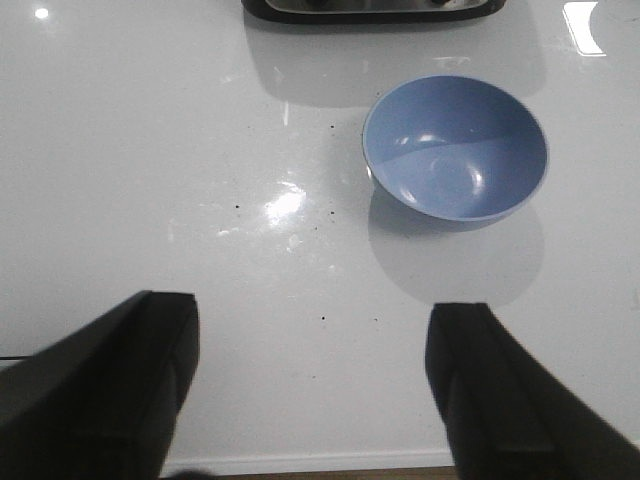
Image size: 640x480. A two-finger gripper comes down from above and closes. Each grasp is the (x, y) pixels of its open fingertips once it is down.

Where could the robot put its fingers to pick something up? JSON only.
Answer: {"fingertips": [[443, 199], [476, 272]]}

